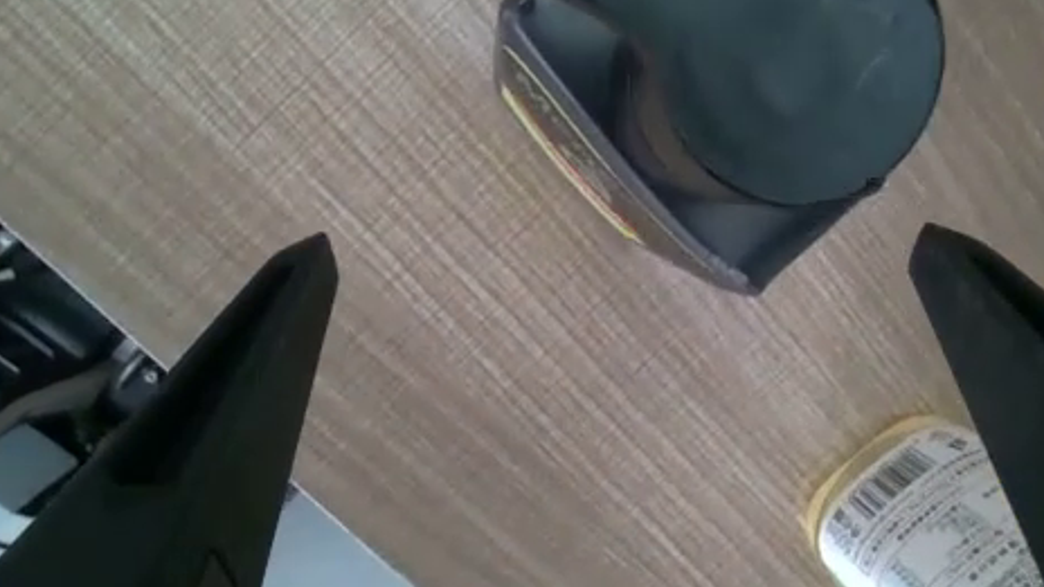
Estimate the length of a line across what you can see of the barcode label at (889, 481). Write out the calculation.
Real size ≈ 2.6 cm
Edge pixels: (857, 510), (923, 452)
Size in the image = sqrt((923 - 857)^2 + (510 - 452)^2) = 88 px
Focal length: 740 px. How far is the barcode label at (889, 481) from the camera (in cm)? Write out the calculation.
Distance from the camera = focal length * real size / size in the image = 740 * 2.6 / 88 = 21.9 cm
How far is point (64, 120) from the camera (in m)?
0.194
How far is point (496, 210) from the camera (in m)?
0.210
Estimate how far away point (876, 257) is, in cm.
22.6
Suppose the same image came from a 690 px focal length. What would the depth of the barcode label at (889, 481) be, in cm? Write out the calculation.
Distance from the camera = focal length * real size / size in the image = 690 * 2.6 / 88 = 20.4 cm
